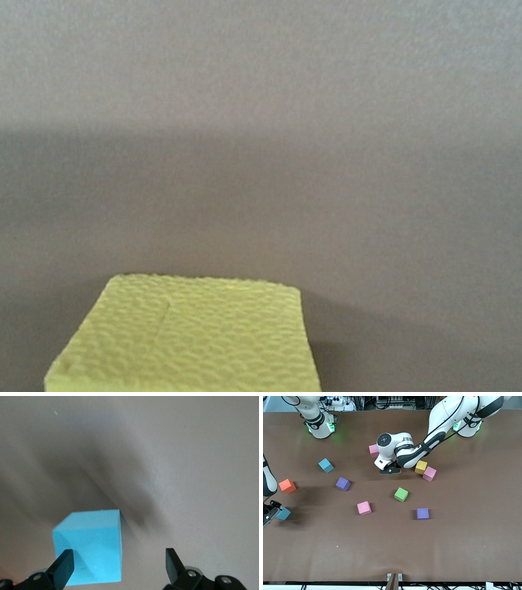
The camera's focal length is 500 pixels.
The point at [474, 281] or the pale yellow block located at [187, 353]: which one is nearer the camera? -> the pale yellow block located at [187, 353]
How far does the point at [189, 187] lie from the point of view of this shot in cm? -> 14.9 centimeters
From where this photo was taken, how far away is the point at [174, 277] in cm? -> 15.5 centimeters
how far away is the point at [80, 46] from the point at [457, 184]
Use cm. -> 11.5 centimeters
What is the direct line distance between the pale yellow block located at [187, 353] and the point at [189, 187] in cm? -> 5.2 centimeters
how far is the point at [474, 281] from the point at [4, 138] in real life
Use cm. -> 14.8 centimeters
